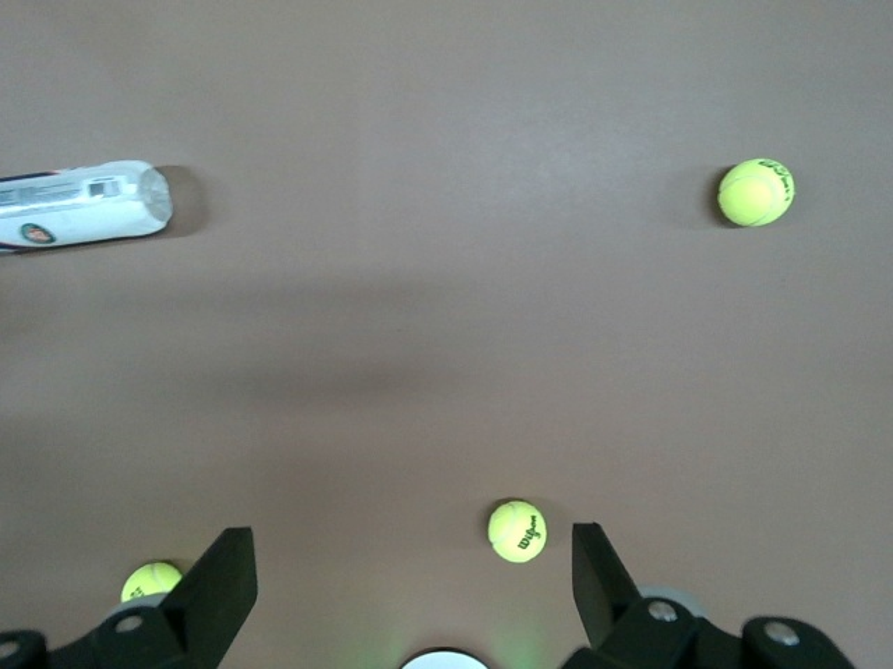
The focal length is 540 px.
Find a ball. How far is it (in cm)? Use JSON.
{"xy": [758, 187], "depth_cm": 52.5}
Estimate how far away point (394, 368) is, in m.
0.635
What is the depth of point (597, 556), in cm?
12.7
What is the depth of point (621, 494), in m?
0.667
